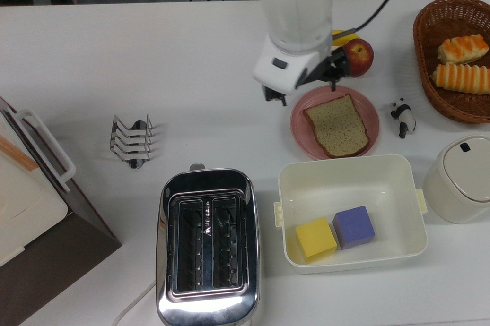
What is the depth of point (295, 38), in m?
0.53
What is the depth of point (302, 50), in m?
0.55
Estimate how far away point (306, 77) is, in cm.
63.7
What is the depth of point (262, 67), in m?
0.57
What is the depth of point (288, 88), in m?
0.56
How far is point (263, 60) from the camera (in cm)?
57.1
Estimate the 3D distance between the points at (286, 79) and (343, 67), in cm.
16.3
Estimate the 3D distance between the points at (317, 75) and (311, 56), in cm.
8.3
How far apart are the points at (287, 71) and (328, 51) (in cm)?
7.1
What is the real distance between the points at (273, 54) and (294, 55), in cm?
2.9
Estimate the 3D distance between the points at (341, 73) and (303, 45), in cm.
19.1
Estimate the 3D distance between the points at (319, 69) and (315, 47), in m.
0.08
